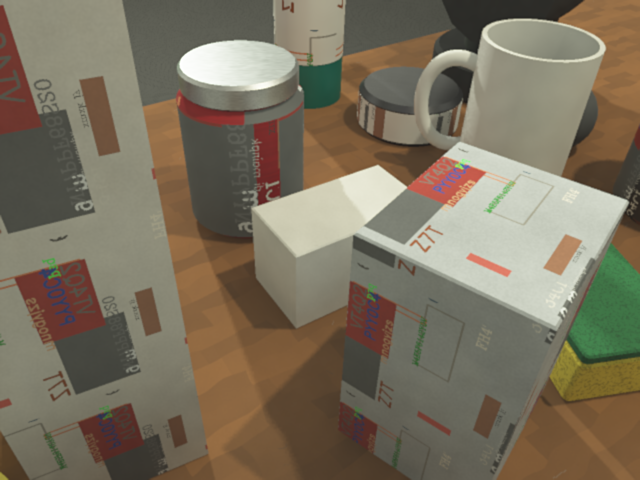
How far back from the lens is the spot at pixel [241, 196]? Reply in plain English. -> Looking through the camera, the spot at pixel [241, 196] is about 33.4 centimetres away.
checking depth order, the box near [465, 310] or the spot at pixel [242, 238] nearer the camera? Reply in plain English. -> Out of the box near [465, 310] and the spot at pixel [242, 238], closest to the camera is the box near [465, 310].
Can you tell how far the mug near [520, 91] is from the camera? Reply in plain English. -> In this image, the depth of the mug near [520, 91] is roughly 34.0 centimetres.
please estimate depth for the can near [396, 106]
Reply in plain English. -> The camera depth at the can near [396, 106] is 43.6 centimetres.
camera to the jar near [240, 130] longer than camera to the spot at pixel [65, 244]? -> Yes.
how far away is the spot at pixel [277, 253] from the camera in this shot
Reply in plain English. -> The depth of the spot at pixel [277, 253] is 29.0 centimetres.
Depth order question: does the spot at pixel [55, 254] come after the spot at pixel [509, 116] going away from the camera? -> No.
